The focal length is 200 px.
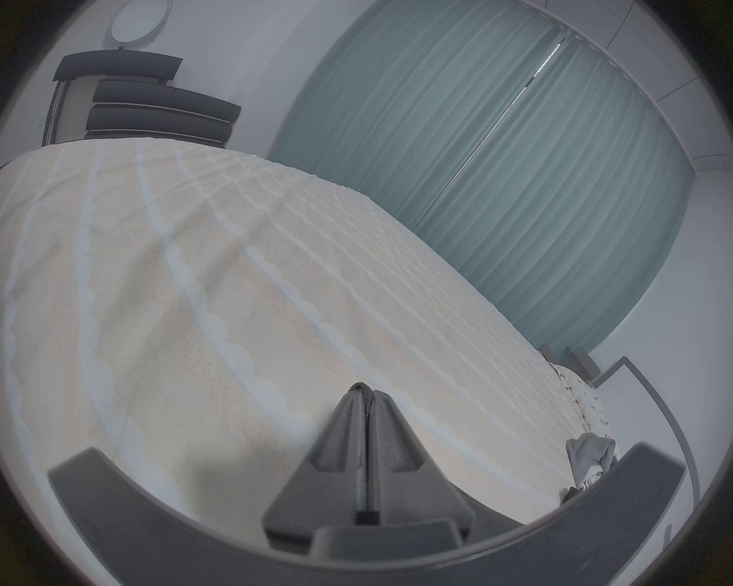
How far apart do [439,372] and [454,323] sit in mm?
175

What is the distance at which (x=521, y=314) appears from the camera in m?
1.179

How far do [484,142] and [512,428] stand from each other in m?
1.505

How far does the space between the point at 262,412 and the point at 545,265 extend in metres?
1.588

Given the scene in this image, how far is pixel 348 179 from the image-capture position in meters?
1.422

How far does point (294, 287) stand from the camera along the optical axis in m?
0.184

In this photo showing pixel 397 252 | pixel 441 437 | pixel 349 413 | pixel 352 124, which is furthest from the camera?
pixel 352 124

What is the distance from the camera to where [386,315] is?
0.808 ft

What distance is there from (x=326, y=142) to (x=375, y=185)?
605 millimetres

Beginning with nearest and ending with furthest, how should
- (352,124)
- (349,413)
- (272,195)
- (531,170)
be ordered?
(349,413) → (272,195) → (531,170) → (352,124)

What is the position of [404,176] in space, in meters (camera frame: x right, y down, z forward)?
(0.277, -0.814, 1.253)

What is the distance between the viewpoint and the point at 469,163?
1.059m

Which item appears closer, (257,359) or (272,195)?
(257,359)

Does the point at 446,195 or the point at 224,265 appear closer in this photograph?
the point at 224,265

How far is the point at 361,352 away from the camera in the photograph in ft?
0.572

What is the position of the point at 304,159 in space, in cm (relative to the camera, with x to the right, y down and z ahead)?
(-53.8, -118.8, 151.8)

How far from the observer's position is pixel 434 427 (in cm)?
15.1

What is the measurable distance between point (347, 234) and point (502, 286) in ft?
4.155

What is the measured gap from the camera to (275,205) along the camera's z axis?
29.6 cm

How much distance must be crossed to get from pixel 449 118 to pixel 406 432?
5.387 feet

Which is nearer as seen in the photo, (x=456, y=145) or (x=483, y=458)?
(x=483, y=458)

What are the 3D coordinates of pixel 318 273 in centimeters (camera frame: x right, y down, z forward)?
(-5.5, -2.2, 22.6)

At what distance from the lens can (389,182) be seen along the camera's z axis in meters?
1.309
